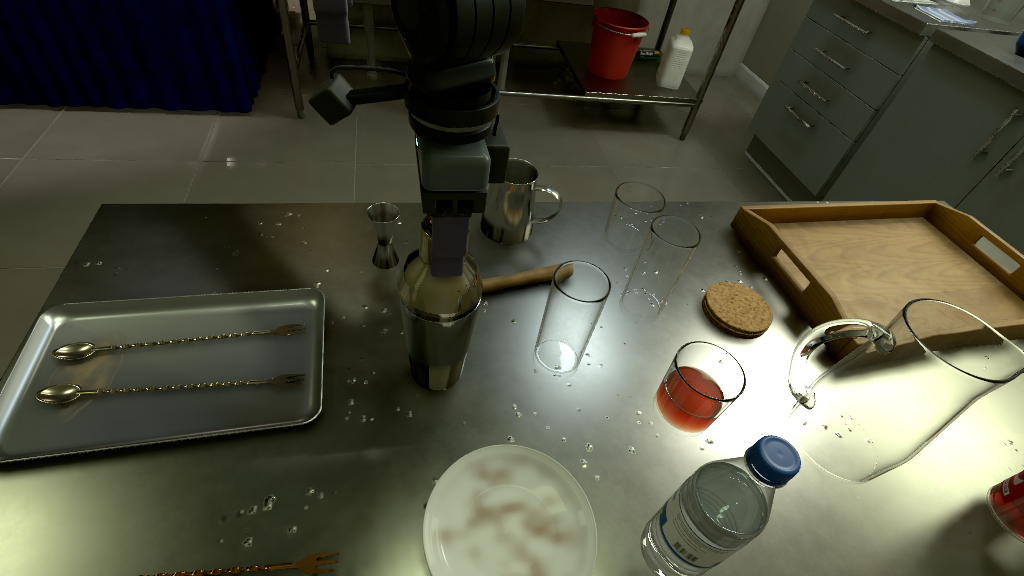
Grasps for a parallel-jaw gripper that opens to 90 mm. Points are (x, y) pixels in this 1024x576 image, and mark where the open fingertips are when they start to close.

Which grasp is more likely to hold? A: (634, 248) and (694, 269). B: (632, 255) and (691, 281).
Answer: A

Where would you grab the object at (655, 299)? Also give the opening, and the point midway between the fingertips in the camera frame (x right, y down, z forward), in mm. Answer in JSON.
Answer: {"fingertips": [[636, 247], [691, 269]], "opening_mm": 74, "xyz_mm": [193, -38, 641]}

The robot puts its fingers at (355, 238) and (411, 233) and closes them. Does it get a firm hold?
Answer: Yes

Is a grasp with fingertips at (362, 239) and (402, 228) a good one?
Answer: Yes

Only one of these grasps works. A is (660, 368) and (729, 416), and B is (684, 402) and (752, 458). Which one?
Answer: A

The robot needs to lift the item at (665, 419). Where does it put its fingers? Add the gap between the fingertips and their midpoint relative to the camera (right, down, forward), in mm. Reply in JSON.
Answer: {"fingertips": [[657, 371], [718, 424]], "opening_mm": 85, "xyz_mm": [197, 123, 568]}

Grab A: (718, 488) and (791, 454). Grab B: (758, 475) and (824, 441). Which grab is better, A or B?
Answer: A

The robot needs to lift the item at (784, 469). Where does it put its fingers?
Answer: [[730, 444], [788, 503]]

